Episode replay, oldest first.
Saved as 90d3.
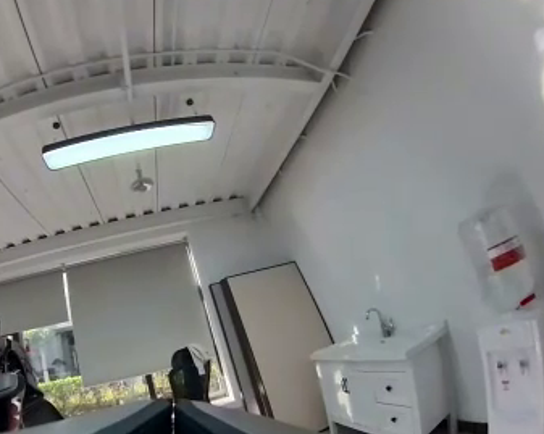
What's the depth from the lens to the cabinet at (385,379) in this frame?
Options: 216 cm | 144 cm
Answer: 144 cm
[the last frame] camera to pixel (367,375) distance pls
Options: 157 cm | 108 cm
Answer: 157 cm
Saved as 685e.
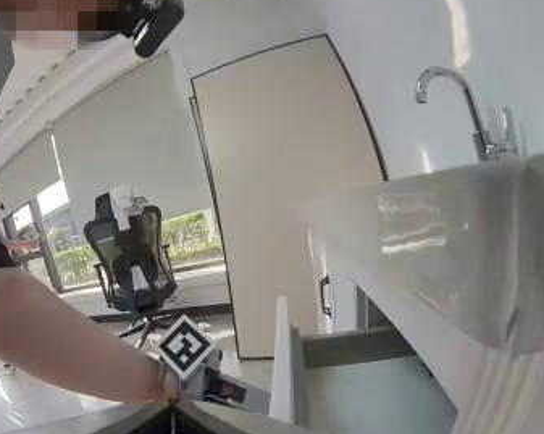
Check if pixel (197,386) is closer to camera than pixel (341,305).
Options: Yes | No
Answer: Yes
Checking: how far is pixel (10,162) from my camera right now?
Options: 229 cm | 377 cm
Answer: 229 cm
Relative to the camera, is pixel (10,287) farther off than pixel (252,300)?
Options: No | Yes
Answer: No
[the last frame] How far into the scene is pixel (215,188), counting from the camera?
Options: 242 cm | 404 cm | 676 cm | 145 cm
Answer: 145 cm
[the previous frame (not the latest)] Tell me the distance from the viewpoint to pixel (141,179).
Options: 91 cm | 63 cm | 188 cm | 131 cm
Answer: 188 cm
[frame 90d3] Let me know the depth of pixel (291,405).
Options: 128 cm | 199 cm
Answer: 199 cm
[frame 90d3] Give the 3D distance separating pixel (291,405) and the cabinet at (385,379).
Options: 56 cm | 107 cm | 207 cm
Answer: 107 cm
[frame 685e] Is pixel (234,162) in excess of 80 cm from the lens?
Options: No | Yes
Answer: Yes
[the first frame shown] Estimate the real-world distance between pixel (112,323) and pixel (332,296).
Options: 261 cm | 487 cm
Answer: 261 cm
